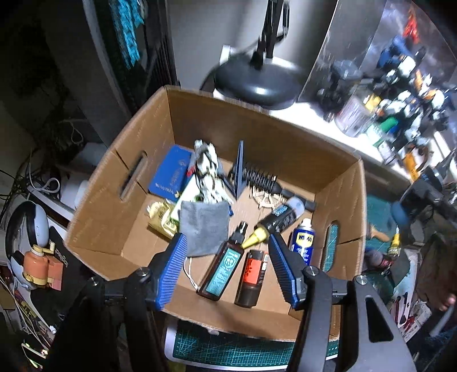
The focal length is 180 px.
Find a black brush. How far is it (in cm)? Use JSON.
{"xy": [261, 179], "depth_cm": 33.5}
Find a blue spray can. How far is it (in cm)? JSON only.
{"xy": [303, 243], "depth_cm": 27.7}
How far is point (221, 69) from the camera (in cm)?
24.2
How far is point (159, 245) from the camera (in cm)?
28.8
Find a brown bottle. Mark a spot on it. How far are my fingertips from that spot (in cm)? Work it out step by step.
Where the fingertips would meet: at (227, 238), depth ≈ 13.1 cm
Brown bottle: at (224, 267), depth ≈ 25.0 cm
Forward = object depth - fingertip depth = 25.0 - 13.1 = 11.9 cm
Right of the fingertips ≈ -0.5 cm
Down from the fingertips ≈ 8.0 cm
Total distance = √(forward² + right² + down²) = √(11.9² + (-0.5)² + 8.0²) = 14.3 cm
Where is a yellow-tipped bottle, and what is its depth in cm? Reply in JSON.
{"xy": [276, 220], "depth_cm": 28.6}
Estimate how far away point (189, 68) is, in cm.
30.8
